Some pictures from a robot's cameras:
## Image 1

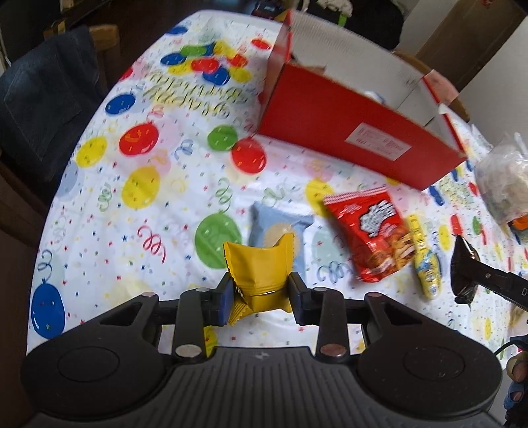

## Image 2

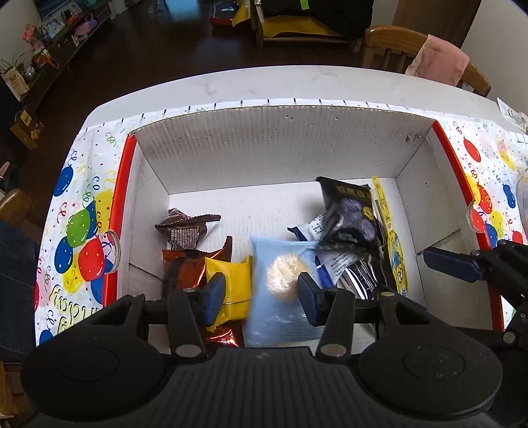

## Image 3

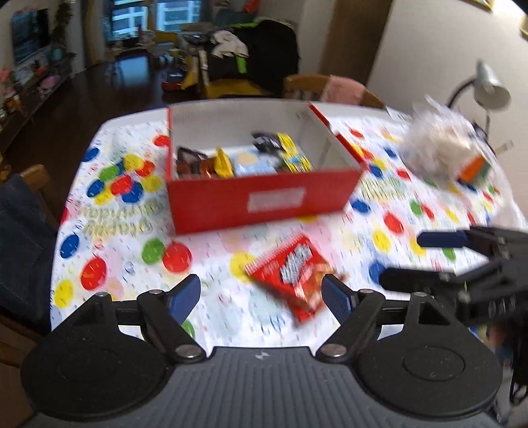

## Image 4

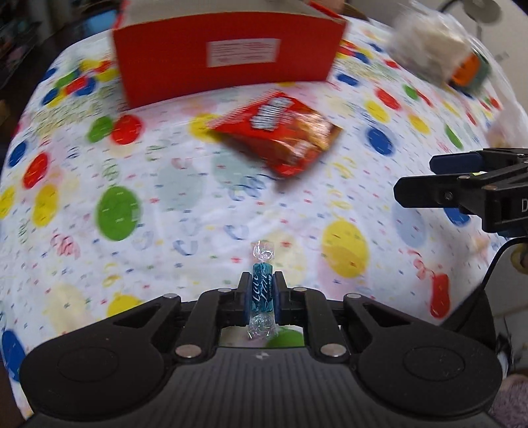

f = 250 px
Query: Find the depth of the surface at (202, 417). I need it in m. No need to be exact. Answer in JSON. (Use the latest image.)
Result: {"answer_m": 0.04}
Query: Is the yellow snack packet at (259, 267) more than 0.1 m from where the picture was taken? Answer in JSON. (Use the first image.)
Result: {"answer": true}
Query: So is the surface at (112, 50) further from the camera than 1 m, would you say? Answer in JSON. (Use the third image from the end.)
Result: {"answer": true}
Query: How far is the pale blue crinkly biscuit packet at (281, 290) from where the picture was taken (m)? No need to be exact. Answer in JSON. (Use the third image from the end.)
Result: {"answer_m": 0.17}
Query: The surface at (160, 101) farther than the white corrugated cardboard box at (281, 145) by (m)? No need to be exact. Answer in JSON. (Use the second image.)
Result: {"answer_m": 0.12}
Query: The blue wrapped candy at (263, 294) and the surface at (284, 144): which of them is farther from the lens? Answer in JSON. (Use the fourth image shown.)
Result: {"answer": "surface at (284, 144)"}
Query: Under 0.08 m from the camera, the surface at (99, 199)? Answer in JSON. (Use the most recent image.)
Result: {"answer": false}
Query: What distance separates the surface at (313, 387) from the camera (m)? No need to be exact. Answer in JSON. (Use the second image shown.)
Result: {"answer_m": 0.05}
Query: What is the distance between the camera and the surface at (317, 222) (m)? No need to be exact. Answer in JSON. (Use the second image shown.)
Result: {"answer_m": 0.22}
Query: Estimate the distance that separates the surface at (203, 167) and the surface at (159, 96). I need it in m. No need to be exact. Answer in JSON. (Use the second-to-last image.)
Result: {"answer_m": 2.44}
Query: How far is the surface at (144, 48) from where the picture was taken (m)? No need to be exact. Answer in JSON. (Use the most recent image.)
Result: {"answer_m": 0.18}
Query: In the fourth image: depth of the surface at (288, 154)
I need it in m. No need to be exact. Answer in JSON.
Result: {"answer_m": 0.21}
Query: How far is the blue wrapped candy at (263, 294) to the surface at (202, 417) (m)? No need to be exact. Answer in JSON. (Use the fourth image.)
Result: {"answer_m": 0.10}
